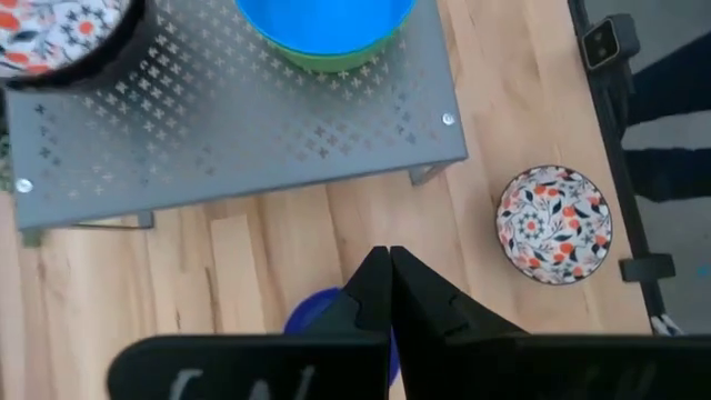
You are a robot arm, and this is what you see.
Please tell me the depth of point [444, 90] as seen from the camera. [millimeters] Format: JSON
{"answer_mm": 264}
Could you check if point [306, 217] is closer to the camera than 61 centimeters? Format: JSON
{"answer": true}
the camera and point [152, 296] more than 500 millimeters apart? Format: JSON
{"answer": false}
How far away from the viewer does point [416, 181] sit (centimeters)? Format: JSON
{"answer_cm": 40.4}
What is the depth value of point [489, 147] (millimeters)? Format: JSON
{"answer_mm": 423}
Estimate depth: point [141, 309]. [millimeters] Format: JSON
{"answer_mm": 387}
